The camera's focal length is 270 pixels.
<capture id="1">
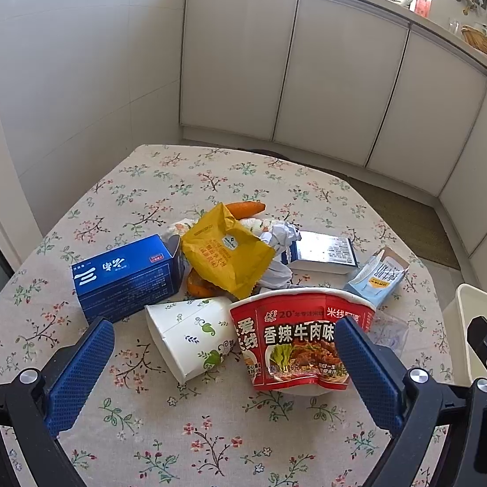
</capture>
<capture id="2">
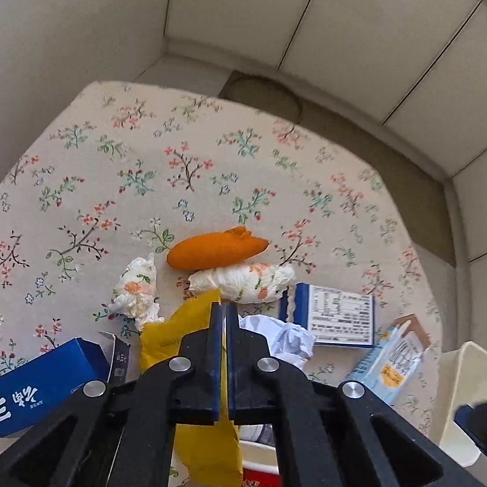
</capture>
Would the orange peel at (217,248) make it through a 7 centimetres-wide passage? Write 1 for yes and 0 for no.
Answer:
1
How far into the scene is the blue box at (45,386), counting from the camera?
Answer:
~13.0 centimetres.
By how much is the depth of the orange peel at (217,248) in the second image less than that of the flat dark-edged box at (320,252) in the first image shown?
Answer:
12.5 centimetres.
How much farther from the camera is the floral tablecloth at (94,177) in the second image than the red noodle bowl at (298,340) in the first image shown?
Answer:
4.0 centimetres.
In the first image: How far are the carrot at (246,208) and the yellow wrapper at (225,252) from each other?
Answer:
~10.0 centimetres.
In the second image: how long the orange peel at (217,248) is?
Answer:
~8.6 centimetres.
